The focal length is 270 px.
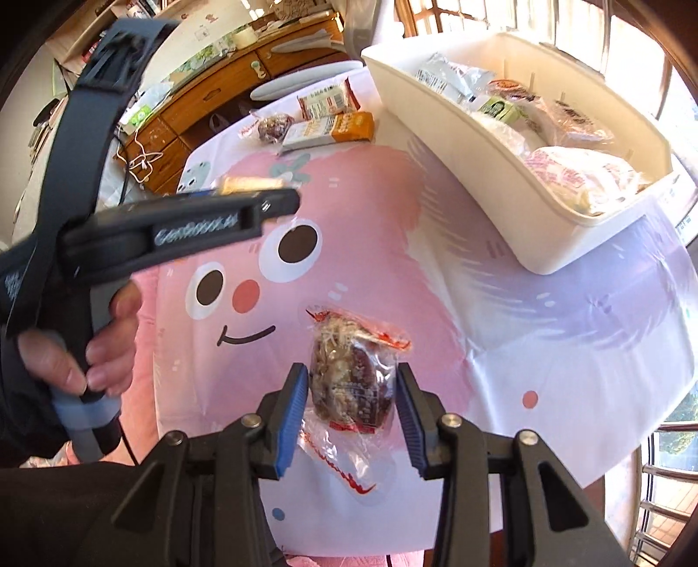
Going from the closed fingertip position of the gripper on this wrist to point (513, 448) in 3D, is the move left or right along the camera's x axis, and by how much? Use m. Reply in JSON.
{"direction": "right", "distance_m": 0.052}

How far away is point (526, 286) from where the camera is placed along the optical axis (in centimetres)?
16.7

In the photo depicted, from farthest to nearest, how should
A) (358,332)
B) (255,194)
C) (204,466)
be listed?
(358,332) > (255,194) > (204,466)

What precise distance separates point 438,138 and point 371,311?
0.545 feet

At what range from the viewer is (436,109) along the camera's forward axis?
161 millimetres

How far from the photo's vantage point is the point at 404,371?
10.9cm

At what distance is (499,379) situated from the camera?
6.06 inches

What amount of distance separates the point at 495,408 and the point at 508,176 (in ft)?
0.485

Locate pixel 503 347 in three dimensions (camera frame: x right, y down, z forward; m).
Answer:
(0.105, 0.033, 0.160)

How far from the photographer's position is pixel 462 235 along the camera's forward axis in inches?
7.71

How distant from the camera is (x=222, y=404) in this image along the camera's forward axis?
211 millimetres

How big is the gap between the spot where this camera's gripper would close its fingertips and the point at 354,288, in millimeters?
92

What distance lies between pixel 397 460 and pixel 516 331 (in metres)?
0.122

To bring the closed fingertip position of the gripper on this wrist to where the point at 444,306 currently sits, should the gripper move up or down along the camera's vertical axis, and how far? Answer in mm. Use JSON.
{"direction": "up", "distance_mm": 32}

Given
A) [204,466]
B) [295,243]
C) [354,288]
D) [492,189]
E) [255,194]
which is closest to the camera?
[204,466]

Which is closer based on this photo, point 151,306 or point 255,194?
point 255,194

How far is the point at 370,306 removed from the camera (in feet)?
0.655

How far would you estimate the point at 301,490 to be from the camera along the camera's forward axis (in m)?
0.166

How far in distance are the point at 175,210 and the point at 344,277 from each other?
0.505 ft

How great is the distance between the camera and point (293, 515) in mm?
159

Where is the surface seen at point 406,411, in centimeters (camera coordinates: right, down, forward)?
(2.1, 4.2, 9.3)

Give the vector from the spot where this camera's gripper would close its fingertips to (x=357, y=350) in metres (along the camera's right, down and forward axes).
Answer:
(0.002, -0.015, -0.017)

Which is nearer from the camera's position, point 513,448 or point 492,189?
point 513,448

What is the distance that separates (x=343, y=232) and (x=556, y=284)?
0.185 m

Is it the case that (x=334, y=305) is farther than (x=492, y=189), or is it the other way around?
(x=334, y=305)

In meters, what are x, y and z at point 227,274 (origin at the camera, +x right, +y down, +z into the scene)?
(-0.129, -0.027, 0.259)

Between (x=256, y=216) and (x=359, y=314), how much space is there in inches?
4.73
